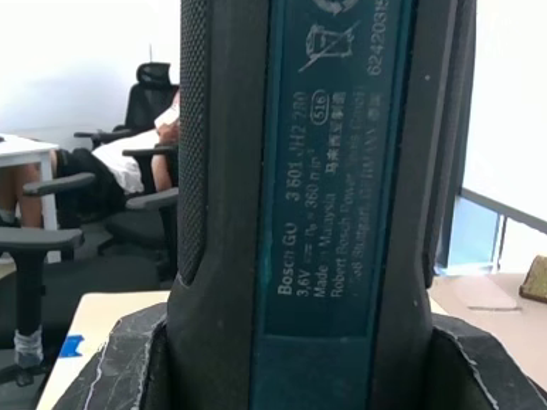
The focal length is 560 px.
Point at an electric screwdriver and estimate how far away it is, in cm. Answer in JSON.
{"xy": [316, 39], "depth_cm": 5.9}
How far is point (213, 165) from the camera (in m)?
0.064
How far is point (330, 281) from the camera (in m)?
0.066
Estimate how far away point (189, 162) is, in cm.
6.7
